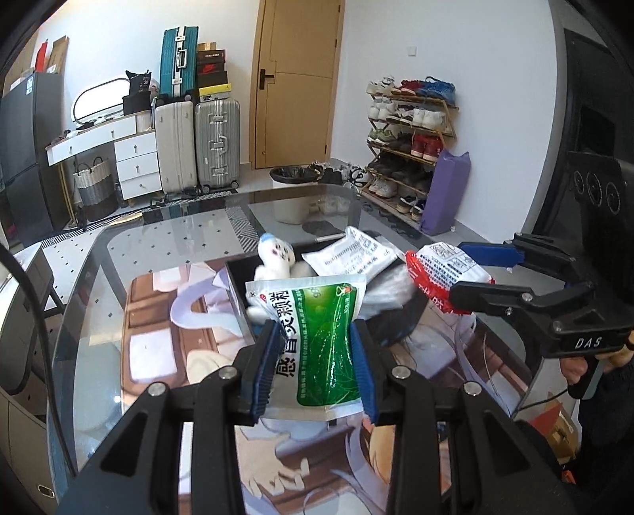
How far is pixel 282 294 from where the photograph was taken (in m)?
0.13

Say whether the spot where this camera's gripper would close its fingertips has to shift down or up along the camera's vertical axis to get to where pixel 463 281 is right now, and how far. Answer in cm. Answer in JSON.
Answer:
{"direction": "up", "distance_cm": 2.4}

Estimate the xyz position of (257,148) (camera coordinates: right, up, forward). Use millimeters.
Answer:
(-591, 1167, 2231)

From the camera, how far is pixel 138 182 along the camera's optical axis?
142.2 centimetres

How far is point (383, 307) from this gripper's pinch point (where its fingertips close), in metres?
0.09

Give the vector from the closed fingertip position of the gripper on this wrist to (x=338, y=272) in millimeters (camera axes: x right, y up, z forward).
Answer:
(22, 25, 112)

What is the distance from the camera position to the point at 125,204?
4.902 feet

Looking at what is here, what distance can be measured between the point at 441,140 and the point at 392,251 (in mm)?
1477

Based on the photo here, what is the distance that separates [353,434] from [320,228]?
39.1 cm

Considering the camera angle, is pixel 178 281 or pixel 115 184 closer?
pixel 178 281

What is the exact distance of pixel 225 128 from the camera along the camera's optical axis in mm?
1530

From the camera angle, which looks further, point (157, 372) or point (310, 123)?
point (310, 123)

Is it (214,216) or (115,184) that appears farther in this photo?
(115,184)

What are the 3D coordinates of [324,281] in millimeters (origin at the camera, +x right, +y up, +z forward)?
(5, -10, 136)

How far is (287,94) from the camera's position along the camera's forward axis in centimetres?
200.5

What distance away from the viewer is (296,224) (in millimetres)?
505

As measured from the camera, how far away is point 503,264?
16.0cm

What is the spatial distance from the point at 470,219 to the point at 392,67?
1428mm

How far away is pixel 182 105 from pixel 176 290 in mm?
1703

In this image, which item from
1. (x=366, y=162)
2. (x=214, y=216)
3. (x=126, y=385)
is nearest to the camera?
(x=126, y=385)

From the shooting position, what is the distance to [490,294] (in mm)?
114

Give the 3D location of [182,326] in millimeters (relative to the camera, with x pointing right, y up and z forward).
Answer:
(-154, -73, 244)

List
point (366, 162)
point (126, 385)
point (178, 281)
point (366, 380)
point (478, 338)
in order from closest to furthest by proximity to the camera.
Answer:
point (366, 380)
point (126, 385)
point (478, 338)
point (178, 281)
point (366, 162)

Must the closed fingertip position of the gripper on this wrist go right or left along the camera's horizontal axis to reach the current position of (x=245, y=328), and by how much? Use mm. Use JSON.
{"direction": "left", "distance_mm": 62}

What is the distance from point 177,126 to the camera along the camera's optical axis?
1.35m

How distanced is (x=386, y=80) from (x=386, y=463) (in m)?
2.01

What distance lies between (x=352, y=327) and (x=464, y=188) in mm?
1718
